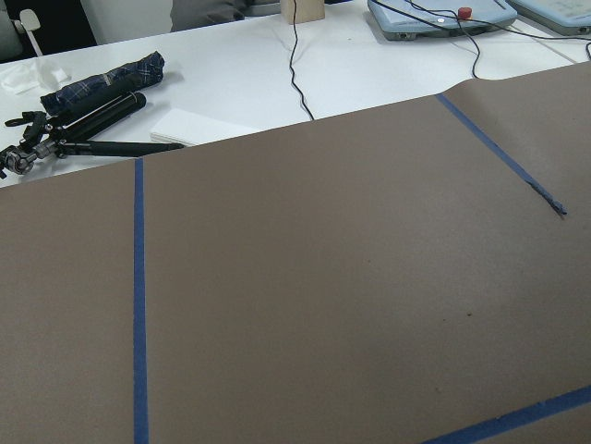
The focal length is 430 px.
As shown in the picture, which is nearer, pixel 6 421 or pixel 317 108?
pixel 6 421

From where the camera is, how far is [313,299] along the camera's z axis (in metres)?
0.366

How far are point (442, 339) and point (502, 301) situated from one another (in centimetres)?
6.4

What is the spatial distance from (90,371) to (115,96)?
1.928ft

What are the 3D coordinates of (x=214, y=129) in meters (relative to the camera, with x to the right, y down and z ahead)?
(-0.133, -0.155, 0.703)

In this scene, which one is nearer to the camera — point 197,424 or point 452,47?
point 197,424

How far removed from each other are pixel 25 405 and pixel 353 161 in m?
0.380

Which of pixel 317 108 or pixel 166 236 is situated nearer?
pixel 166 236

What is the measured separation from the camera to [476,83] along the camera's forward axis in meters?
0.579

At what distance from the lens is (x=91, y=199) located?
1.575 ft

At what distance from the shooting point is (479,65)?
845mm

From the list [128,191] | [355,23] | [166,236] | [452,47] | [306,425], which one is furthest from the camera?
[355,23]

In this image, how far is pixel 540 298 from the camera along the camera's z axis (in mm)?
350

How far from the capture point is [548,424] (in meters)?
0.282

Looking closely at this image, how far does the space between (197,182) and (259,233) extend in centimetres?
11.3

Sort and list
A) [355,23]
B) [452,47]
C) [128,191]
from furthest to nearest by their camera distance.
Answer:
[355,23]
[452,47]
[128,191]

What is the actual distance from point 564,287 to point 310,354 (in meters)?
0.218

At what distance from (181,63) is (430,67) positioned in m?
0.535

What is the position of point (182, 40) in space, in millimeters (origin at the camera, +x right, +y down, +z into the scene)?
(-278, -449, 1048)

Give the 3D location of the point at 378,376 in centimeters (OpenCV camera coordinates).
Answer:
(6.0, 11.1, 31.4)

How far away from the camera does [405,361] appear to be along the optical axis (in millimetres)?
320

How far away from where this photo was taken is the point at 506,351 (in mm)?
320

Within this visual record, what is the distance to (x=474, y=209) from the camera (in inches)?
16.76
